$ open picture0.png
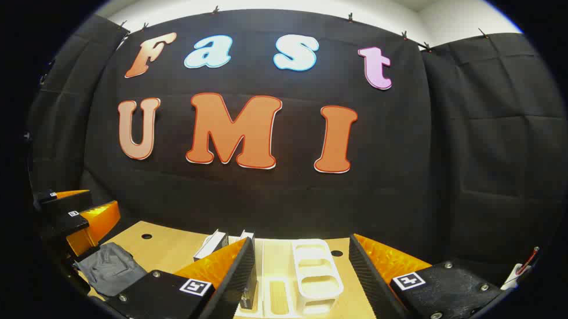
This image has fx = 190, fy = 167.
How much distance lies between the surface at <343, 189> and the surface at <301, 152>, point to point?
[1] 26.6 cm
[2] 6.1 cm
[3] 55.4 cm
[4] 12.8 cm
1

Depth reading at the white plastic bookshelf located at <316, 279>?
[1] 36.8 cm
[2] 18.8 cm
1

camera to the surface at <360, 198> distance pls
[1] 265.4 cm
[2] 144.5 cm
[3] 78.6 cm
3

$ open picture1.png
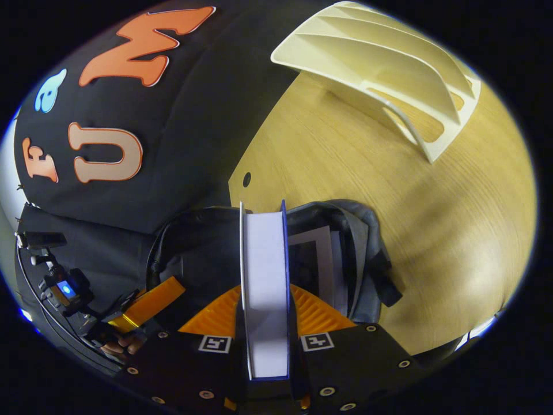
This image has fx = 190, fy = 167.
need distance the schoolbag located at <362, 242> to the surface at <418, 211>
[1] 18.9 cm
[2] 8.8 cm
2

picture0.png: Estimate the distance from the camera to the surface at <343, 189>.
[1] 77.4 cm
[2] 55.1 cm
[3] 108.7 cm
1

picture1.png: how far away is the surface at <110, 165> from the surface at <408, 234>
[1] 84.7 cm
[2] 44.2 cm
1

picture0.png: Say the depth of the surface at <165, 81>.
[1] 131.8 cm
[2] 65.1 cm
2

